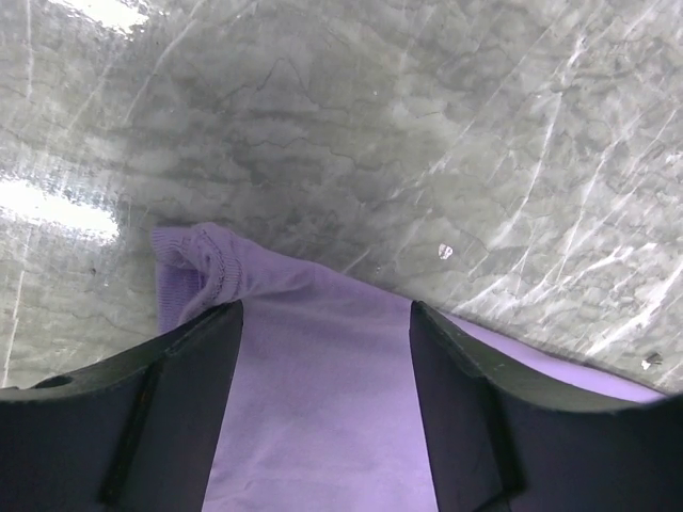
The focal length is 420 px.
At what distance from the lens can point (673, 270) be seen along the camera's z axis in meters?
0.223

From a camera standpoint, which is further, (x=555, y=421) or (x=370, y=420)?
(x=370, y=420)

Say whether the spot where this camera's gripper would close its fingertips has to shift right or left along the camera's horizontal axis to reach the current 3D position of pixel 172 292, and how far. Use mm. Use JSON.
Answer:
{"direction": "left", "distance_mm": 51}

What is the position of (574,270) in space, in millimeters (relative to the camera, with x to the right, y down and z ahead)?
(113, 6, 200)

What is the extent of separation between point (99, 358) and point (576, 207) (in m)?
0.202

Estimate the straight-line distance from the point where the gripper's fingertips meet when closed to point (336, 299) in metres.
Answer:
0.015

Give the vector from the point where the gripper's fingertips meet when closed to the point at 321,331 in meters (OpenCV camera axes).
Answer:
(-0.001, 0.011, 0.018)

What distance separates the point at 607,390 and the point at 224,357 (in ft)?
0.750

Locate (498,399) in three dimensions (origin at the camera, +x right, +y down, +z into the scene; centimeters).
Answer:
(2.5, 2.3, 6.7)

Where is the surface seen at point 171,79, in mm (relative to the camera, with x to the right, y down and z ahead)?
(-48, -51, 118)

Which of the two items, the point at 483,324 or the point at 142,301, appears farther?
the point at 483,324

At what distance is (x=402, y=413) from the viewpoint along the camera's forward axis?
0.652ft

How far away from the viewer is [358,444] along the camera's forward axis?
0.199 meters

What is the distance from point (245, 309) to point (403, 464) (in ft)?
0.414

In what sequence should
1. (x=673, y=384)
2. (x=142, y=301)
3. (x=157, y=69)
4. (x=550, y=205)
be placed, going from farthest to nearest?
(x=673, y=384)
(x=550, y=205)
(x=142, y=301)
(x=157, y=69)

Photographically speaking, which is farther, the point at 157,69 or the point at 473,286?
the point at 473,286

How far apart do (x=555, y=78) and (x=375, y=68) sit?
0.073 m

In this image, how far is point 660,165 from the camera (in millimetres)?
190

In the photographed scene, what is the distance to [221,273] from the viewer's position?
137mm

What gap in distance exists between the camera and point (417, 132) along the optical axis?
0.147 meters

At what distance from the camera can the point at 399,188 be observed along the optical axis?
0.506ft

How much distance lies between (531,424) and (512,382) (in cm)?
2.4

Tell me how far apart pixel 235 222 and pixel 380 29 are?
77mm

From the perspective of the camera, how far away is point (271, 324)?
0.160 metres

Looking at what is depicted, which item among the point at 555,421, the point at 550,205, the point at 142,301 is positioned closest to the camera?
the point at 555,421

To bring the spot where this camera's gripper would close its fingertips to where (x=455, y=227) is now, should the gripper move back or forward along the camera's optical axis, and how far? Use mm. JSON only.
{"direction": "forward", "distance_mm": 19}

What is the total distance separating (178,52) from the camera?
116mm
